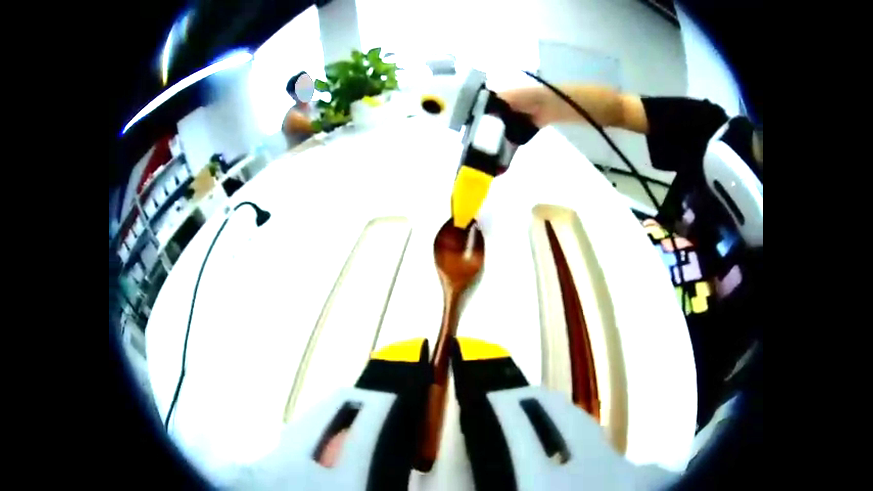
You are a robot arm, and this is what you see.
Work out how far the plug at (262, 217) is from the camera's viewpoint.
It's roughly 28.3cm from the lens.
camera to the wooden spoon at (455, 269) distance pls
Roughly 15.9cm.
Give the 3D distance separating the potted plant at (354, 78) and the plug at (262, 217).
My estimate is 66.0cm.
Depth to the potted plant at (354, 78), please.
Close to 58.8cm.
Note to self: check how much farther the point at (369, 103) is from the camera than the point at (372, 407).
Something like 60.4cm.
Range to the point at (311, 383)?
Maybe 10.9cm.
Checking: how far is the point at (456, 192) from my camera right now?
16.5cm, roughly.
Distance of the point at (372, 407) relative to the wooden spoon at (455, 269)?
Straight line: 11.9cm.
